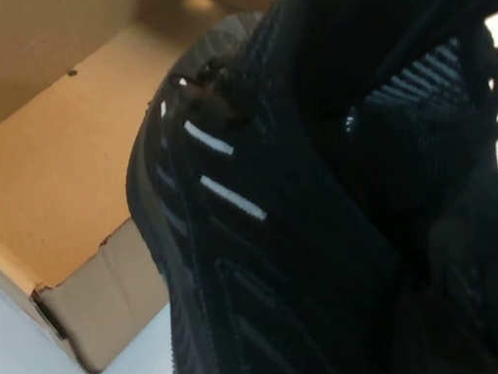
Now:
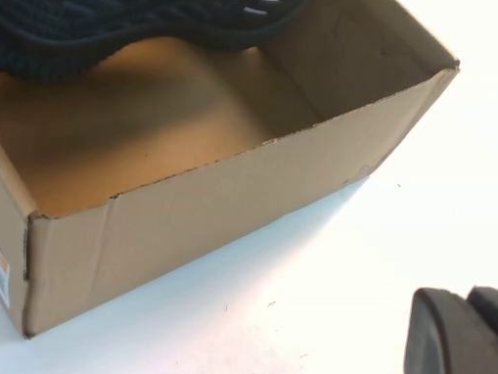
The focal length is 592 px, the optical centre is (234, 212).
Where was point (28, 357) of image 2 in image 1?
out of view
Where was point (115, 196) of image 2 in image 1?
[105, 241]
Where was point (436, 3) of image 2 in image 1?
out of view
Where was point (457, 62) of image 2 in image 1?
out of view
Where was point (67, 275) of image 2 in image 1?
[98, 318]
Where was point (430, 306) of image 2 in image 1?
on the gripper
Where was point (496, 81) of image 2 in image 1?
out of view
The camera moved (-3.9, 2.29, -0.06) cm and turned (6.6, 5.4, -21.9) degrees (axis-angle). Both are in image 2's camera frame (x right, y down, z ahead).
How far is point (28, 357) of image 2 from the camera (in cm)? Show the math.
Same point in image 1: out of view, so can't triangulate
Estimated depth ≈ 34.4 cm
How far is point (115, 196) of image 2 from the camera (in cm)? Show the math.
Same point in image 1: (105, 241)
Lens distortion: small
Corrected for the turn = (105, 241) rotated by (-6.6, -5.4, 21.9) degrees = (31, 247)
Shift in x = 31 - 115 = -84 px
Pixels from centre = 31 - 234 = -203 px
Depth = (focal length × move right - pixels from centre × move ahead) / shift = (592 × (-3.9) - (-203) × (-0.06)) / (-84) = (-2308.8 - 12.18) / (-84) = -2320.98 / (-84) = 27.6 cm
